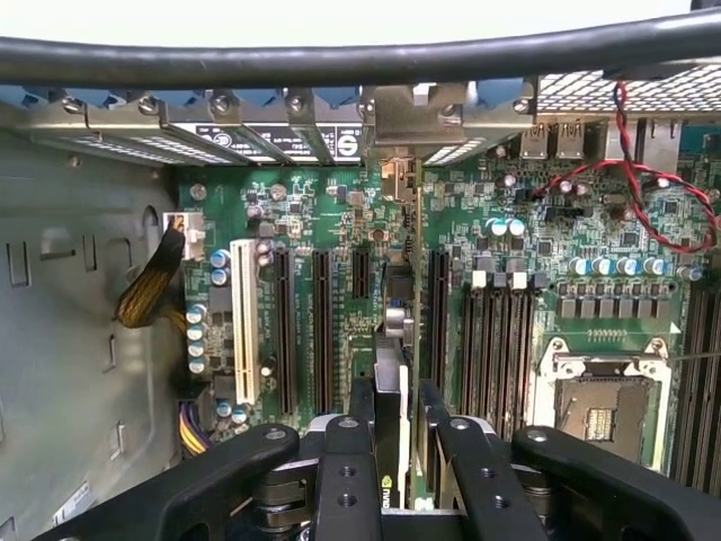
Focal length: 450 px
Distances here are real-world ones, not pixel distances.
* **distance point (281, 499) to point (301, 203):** 16.2 cm
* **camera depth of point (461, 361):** 24.4 cm
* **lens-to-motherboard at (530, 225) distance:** 23.4 cm
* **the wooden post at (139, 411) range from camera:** Not in the image
